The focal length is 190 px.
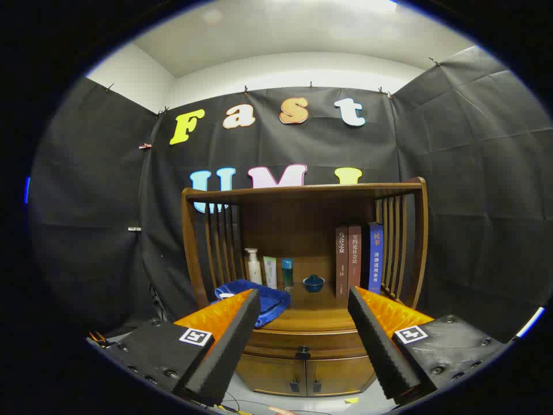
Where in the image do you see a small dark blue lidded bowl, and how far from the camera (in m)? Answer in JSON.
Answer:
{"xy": [313, 282], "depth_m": 0.571}

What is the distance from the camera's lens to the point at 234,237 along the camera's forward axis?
0.721 metres

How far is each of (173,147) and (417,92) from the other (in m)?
1.859

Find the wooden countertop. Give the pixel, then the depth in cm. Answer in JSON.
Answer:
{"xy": [311, 314], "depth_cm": 43.1}

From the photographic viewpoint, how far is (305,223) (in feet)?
2.330

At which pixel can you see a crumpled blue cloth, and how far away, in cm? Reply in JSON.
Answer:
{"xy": [271, 302], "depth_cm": 43.6}

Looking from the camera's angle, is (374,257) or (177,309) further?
(177,309)

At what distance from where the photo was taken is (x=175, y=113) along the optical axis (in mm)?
1290

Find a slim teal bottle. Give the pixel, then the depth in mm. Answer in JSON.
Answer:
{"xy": [287, 273], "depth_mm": 612}

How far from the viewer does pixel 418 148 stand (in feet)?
2.883

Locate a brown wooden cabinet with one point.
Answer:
[305,369]

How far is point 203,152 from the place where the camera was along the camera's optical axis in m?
1.211

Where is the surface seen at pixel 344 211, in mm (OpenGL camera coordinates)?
(254, -18, -680)

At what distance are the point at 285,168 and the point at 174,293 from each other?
4.340ft

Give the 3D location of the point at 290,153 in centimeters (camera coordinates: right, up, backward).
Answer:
(7.8, 39.9, -115.9)

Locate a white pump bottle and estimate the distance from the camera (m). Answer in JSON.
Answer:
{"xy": [253, 266], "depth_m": 0.630}

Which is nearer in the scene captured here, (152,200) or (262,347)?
(262,347)

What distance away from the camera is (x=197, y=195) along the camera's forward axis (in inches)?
16.53

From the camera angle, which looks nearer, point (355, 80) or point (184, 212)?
point (184, 212)

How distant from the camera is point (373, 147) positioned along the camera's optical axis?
1076 mm

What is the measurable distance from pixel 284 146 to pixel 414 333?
48.88 inches

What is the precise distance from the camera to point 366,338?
0.246 ft

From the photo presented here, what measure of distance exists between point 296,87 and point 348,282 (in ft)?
5.267
